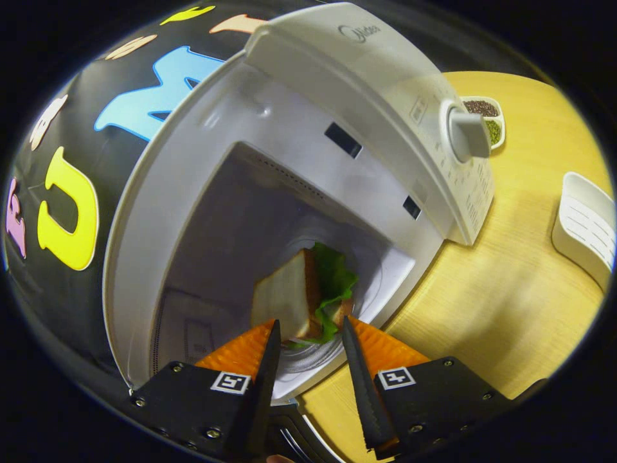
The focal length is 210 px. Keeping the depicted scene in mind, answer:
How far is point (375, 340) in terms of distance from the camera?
99 mm

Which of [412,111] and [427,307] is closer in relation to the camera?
[412,111]

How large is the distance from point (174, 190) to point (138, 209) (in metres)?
0.019

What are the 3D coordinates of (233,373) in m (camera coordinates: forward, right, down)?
(0.062, -0.031, 0.068)

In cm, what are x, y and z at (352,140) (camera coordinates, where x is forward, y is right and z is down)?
(9.1, 2.2, -5.1)

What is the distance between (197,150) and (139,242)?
5.0cm

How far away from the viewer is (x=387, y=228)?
5.12 inches

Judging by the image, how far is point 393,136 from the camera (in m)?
0.077

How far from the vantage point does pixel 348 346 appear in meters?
0.104

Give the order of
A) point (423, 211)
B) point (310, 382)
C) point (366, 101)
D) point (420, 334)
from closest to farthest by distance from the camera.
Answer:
point (366, 101)
point (423, 211)
point (420, 334)
point (310, 382)

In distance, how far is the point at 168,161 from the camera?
0.060 meters

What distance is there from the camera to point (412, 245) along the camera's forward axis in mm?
150

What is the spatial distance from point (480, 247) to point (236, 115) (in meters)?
0.233

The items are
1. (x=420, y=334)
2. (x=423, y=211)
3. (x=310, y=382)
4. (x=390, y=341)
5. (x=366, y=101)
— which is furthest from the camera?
(x=310, y=382)

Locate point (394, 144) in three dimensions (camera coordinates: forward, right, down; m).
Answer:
(0.083, 0.040, -0.047)

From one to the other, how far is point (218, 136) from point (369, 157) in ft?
0.246

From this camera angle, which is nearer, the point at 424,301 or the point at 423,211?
the point at 423,211

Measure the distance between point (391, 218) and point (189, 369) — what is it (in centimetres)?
14.9

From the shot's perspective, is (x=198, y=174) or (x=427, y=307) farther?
(x=427, y=307)

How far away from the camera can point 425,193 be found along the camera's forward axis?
4.44 inches

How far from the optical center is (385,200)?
118 millimetres

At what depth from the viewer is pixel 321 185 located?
9.6 centimetres
